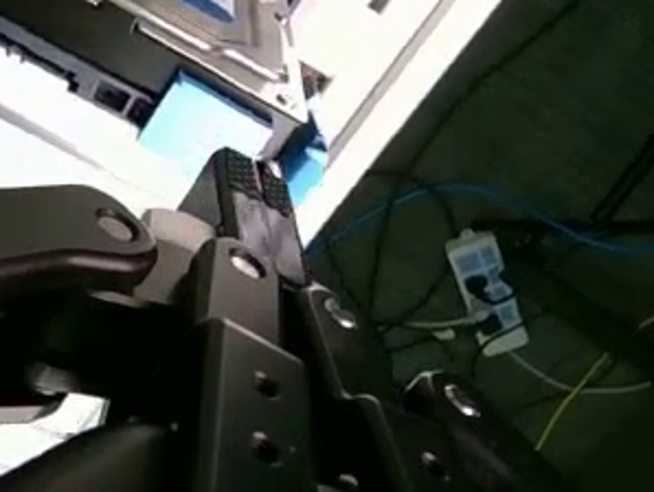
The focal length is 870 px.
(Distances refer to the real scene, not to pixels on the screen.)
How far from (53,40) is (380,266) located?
1226 mm

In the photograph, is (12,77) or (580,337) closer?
(12,77)

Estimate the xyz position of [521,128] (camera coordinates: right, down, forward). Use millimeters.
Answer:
(271, -167, 1304)

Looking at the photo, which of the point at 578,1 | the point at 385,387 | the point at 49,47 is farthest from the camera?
the point at 578,1

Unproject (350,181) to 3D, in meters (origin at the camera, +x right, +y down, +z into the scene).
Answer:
(0.009, -0.028, 0.391)

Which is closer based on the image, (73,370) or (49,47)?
(73,370)

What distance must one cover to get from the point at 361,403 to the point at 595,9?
1217mm

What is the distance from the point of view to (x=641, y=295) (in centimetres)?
146.8

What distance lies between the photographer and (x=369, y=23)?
35.6cm

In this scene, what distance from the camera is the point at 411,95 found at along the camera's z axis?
0.38 m

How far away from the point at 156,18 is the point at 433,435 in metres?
0.13

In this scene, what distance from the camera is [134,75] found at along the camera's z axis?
19.6 cm

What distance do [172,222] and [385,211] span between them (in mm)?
1221

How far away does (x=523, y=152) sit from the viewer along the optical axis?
1323 mm

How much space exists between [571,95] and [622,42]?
0.09m

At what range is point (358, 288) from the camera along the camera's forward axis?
1424 millimetres

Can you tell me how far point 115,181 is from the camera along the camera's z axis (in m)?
0.38

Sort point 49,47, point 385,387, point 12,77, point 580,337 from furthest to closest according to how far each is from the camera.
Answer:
point 580,337
point 12,77
point 49,47
point 385,387

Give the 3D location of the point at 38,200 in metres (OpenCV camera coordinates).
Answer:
(-0.037, -0.006, 0.107)

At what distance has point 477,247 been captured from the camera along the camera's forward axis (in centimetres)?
138.3

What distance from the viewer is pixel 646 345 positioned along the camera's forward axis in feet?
4.96

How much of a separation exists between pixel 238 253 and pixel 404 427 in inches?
1.51

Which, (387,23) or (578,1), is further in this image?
(578,1)
